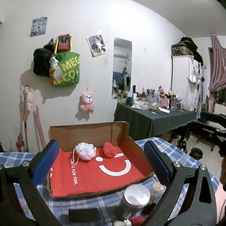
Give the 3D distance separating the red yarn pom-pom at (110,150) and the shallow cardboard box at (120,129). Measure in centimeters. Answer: 12cm
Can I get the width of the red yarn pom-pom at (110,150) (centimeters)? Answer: 7cm
